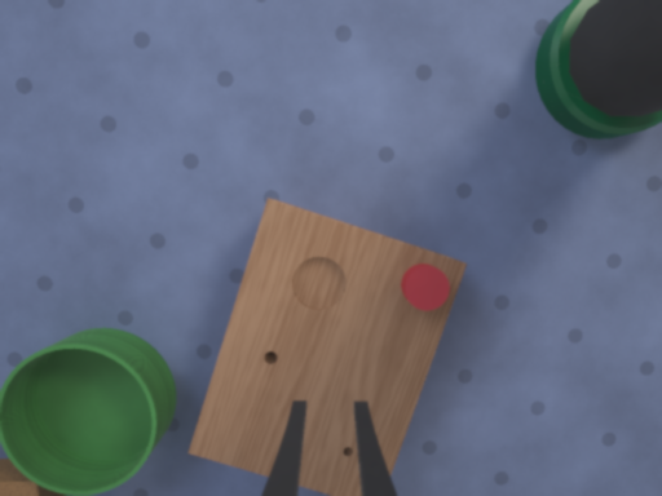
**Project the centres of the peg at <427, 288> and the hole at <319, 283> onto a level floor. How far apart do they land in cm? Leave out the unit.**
5.7

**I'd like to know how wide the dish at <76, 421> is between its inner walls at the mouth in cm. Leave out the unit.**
8.8

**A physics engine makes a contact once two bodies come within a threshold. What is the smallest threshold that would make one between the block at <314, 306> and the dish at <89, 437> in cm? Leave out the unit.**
2.3

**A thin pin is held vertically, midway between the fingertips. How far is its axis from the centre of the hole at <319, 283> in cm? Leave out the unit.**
4.5

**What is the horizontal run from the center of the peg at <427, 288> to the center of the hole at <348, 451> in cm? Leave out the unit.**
10.5

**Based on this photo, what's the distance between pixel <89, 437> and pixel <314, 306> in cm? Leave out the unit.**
18.4

